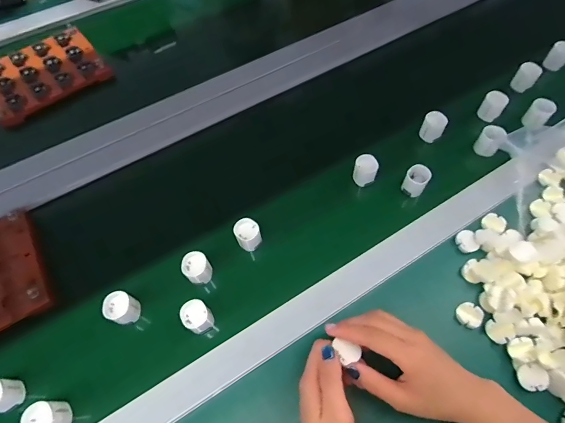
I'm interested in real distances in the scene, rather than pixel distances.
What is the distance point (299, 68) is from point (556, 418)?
1.945 ft

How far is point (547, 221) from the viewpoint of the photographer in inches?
16.74

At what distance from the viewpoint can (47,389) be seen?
16.68 inches

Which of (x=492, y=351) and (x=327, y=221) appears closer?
(x=492, y=351)

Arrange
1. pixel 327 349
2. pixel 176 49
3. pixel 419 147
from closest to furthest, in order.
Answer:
1. pixel 327 349
2. pixel 419 147
3. pixel 176 49

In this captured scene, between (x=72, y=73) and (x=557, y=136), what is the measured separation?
743 millimetres

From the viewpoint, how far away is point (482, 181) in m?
0.468

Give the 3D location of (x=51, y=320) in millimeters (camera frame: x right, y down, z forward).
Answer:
(-282, 134, 450)

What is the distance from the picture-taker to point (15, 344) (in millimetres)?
429

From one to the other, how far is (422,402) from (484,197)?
28.9 cm

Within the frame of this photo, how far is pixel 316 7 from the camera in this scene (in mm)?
813

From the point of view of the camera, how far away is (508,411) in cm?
31.9

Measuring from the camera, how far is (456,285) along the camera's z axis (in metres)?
0.428

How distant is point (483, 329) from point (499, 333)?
0.016 m

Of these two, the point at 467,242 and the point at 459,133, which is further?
the point at 459,133

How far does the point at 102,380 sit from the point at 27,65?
0.530 metres

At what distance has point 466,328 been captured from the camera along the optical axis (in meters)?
0.401

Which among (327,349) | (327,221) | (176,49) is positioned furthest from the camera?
(176,49)

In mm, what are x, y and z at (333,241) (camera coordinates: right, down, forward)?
(97, 56, 673)

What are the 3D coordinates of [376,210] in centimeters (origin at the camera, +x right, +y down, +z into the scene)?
(16.5, -0.2, 61.8)

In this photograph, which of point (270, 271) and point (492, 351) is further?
point (270, 271)

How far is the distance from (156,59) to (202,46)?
4.97 inches

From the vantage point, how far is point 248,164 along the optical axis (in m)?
0.725
